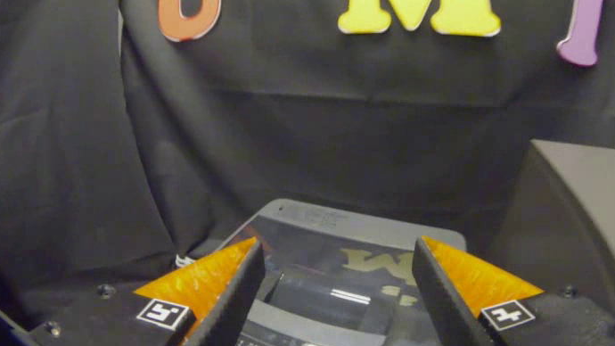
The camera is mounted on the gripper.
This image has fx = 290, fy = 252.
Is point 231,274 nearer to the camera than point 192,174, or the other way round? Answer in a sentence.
Of point 192,174 and point 231,274, the camera is closer to point 231,274.
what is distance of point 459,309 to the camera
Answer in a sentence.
The estimated depth of point 459,309 from the camera is 0.083 m.
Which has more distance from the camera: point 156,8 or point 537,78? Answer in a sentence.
When point 537,78 and point 156,8 are compared by camera distance, the farther is point 156,8.
